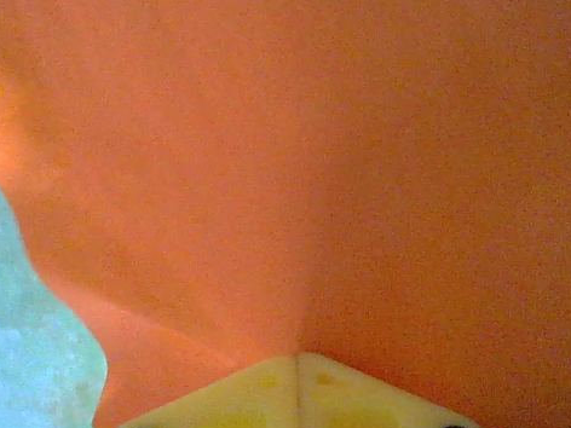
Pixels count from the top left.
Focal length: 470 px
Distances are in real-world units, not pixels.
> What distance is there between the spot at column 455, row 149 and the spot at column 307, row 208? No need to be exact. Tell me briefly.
About 3 centimeters, straight-line.
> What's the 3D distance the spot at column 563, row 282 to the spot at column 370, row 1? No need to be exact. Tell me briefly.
~6 centimeters
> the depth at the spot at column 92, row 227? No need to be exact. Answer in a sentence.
The camera is 15 centimeters from the spot at column 92, row 227.
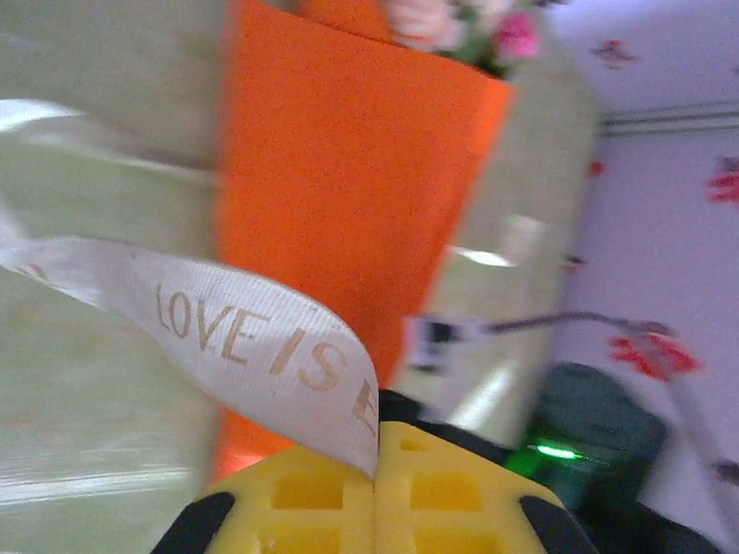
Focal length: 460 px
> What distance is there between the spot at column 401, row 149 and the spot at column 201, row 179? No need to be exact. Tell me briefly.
About 16 centimeters, straight-line.
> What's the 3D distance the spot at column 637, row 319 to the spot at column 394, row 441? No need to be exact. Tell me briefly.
~75 centimeters
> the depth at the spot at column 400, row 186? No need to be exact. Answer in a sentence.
The camera is 38 centimeters from the spot at column 400, row 186.
